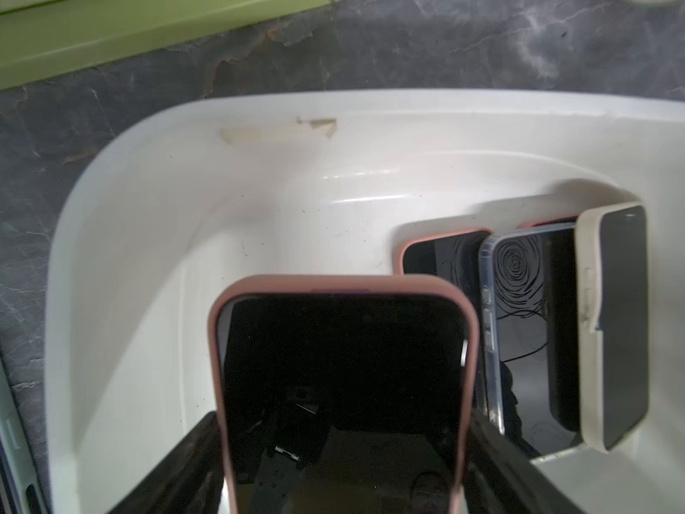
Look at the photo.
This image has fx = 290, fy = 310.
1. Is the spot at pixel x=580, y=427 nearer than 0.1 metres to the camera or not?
no
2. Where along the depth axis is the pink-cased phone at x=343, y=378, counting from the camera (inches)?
Roughly 3.2 inches.
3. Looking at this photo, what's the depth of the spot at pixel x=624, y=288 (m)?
Roughly 0.193 metres from the viewpoint.
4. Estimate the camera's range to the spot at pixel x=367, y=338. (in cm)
Maybe 7.8 centimetres.
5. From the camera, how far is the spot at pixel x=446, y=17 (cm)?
The camera is 19.4 centimetres from the spot at pixel x=446, y=17.
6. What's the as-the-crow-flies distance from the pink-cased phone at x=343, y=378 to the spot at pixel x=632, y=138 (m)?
approx 0.183 metres
